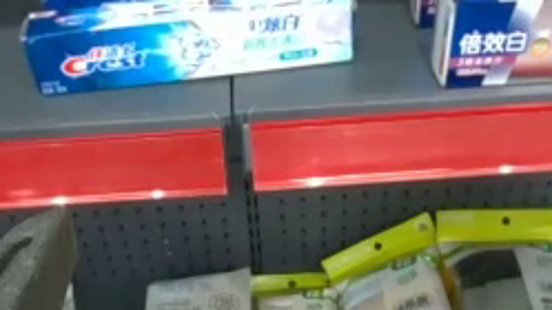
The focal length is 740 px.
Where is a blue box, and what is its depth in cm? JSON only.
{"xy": [129, 43], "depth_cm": 43.6}
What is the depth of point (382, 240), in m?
0.843
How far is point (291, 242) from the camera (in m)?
0.884
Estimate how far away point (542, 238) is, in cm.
84.0
